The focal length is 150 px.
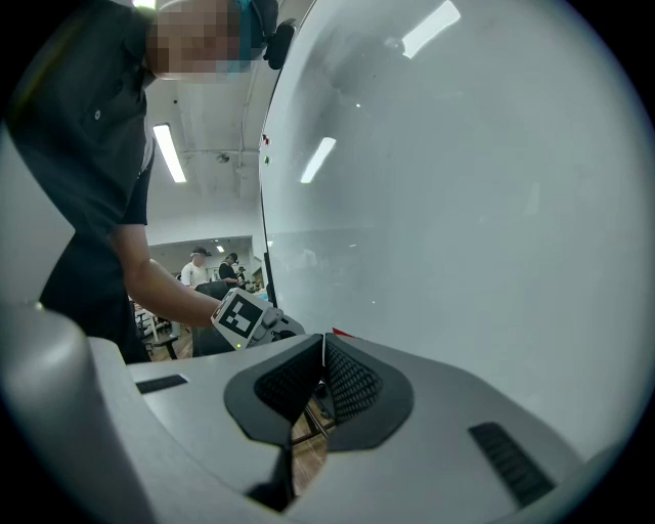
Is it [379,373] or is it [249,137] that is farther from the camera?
[249,137]

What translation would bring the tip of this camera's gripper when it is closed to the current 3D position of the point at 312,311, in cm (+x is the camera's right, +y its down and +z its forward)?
(-2.1, 4.5, 18.2)

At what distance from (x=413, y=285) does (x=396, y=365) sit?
2.42 inches

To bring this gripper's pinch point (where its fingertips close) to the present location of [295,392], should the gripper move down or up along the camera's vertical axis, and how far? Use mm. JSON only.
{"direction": "down", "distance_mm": 25}

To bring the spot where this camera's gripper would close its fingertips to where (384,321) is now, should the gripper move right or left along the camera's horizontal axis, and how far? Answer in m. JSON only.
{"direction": "right", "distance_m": 0.060}

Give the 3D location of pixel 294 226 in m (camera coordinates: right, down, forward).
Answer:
(-0.069, -0.071, 0.316)

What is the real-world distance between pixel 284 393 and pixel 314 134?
0.957 ft

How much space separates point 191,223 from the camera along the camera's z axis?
8.538ft

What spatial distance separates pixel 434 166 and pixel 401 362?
116mm

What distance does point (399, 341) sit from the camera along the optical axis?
0.393 ft

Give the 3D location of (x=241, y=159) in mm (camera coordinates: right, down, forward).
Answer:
(-1446, -1703, 2122)

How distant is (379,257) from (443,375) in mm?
99

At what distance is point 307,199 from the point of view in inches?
9.61

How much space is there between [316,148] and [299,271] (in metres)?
0.232

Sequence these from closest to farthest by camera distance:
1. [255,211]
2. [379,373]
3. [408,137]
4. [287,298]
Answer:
[379,373] → [408,137] → [287,298] → [255,211]

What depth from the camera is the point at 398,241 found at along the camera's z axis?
112 mm

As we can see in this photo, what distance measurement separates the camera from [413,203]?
9.6 cm

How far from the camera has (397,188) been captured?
0.105m

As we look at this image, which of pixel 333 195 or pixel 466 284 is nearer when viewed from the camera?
pixel 466 284

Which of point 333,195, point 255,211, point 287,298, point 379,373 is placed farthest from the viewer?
point 255,211

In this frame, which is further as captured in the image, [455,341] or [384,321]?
[384,321]

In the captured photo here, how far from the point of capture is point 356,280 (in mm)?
163

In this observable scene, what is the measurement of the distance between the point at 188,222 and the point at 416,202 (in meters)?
3.939

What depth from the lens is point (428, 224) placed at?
0.295 feet

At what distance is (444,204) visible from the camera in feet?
0.255

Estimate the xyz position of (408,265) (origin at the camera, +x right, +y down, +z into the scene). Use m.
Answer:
(0.061, 0.004, 0.107)

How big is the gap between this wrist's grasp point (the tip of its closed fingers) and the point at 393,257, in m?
0.083
